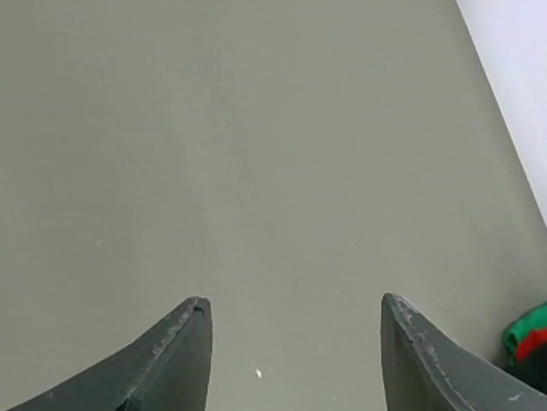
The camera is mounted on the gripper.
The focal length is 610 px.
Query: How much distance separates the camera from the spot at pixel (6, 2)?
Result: around 43.4 cm
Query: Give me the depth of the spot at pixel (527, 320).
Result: around 68.7 cm
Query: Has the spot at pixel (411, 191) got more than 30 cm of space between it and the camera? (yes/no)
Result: yes
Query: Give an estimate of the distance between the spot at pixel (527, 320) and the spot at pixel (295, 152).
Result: around 35.2 cm
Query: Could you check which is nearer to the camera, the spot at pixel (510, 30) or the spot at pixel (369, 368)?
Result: the spot at pixel (369, 368)
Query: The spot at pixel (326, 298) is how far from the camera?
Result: around 53.0 cm
